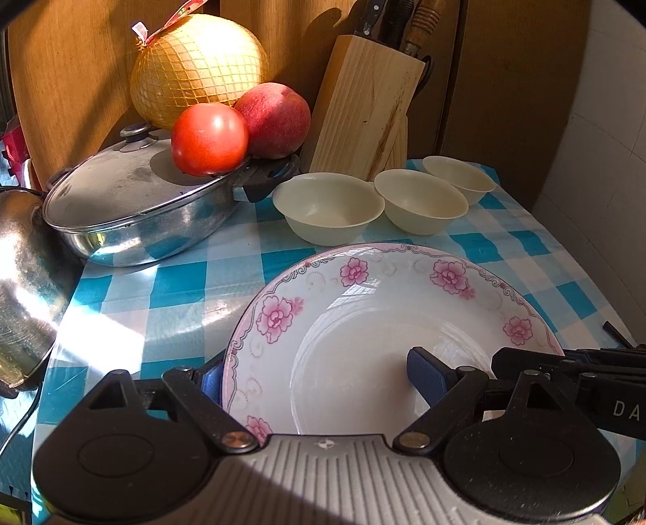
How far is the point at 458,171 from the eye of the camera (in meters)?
0.431

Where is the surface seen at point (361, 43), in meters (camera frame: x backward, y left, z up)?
(-0.285, -0.044, 0.294)

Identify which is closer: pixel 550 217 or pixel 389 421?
pixel 389 421

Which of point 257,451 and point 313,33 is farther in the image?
point 313,33

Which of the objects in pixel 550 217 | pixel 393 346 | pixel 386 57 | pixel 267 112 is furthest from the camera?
pixel 550 217

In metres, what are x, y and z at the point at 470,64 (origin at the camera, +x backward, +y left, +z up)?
(-0.377, -0.249, 0.376)

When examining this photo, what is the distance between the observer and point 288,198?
12.46 inches

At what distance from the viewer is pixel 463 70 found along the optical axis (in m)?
0.386

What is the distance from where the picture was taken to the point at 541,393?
0.073 meters

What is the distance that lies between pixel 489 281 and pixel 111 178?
0.326 metres

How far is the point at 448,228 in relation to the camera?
0.362 meters

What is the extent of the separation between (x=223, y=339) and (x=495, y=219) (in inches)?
15.82

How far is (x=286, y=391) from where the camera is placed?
14.0cm

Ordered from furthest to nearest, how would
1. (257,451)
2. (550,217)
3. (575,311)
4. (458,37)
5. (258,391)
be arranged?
(550,217)
(458,37)
(575,311)
(258,391)
(257,451)

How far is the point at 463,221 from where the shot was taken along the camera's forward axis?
1.243 feet

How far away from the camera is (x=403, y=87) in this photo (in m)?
0.338

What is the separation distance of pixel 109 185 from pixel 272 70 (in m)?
0.282

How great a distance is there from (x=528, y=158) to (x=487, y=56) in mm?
286

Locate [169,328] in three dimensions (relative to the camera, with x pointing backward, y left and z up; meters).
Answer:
(-0.229, 0.133, -0.040)

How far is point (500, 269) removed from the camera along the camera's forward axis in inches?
12.34

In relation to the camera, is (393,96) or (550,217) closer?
(393,96)

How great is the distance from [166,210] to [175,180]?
32mm

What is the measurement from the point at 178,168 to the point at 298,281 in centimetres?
15.9
